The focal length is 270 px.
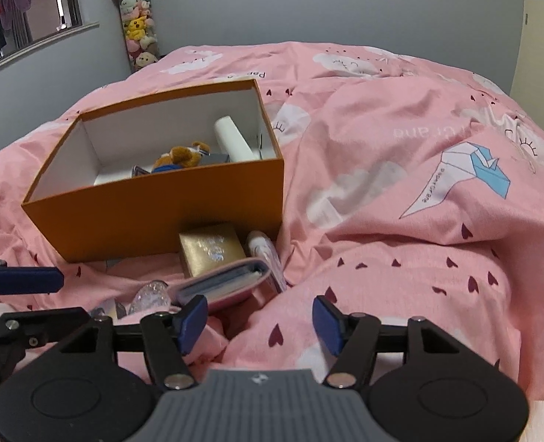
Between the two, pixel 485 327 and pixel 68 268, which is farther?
pixel 68 268

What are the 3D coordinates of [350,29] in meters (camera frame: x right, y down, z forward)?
(0.597, -1.434, 1.644)

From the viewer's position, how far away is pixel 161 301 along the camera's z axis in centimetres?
24.6

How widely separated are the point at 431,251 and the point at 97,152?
0.511 meters

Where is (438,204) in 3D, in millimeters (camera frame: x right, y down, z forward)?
(157, -17, 226)

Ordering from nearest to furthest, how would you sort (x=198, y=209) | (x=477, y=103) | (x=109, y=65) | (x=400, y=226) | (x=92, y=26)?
(x=400, y=226) → (x=198, y=209) → (x=477, y=103) → (x=92, y=26) → (x=109, y=65)

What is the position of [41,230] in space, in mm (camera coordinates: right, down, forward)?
(-276, 7, 247)

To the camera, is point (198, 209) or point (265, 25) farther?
point (265, 25)

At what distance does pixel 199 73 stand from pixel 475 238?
0.827 metres

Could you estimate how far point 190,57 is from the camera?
3.336ft

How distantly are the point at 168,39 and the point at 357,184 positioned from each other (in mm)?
2343

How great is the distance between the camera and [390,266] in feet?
0.655

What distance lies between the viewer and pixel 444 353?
0.068 metres

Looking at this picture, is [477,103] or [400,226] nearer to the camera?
[400,226]

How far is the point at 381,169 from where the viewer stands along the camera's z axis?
1.039 ft

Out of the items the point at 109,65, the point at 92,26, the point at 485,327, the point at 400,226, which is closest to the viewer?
the point at 485,327

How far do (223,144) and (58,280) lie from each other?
29.4 cm

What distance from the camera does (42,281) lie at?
4.90 inches

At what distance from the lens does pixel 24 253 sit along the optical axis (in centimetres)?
26.4

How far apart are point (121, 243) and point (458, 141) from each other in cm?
42.5

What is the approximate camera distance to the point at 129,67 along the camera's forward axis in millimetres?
1893

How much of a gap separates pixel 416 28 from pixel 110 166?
2.219 m

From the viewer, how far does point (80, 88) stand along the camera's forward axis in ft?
4.660
